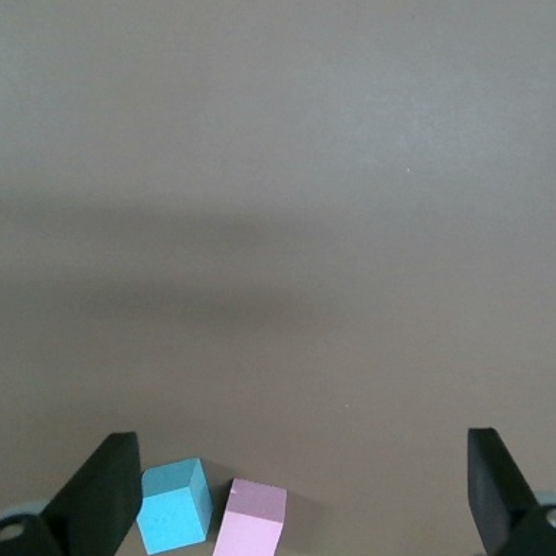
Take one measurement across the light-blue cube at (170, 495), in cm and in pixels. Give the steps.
Physical size ~ 8.1 cm
Opposite edges: (163, 465), (182, 546)
Size in the image = sqrt((182 - 163)**2 + (546 - 465)**2) = 83 px
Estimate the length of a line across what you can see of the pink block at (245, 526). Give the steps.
Physical size ~ 5.8 cm
Opposite edges: (224, 521), (280, 535)
Size in the image = sqrt((280 - 224)**2 + (535 - 521)**2) = 58 px
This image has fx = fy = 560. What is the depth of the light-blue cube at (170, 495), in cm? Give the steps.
Distance from the camera = focal length * physical size / size in the image = 560 * 8.1 / 83 = 54.7 cm
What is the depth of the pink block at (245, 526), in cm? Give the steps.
Distance from the camera = focal length * physical size / size in the image = 560 * 5.8 / 58 = 56.0 cm
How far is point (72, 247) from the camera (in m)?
0.56
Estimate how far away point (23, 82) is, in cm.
53.5
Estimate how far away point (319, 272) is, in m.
0.57
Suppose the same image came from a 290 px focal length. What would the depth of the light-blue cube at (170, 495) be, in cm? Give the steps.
Distance from the camera = focal length * physical size / size in the image = 290 * 8.1 / 83 = 28.3 cm
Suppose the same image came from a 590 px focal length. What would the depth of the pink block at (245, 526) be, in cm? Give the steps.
Distance from the camera = focal length * physical size / size in the image = 590 * 5.8 / 58 = 59.0 cm
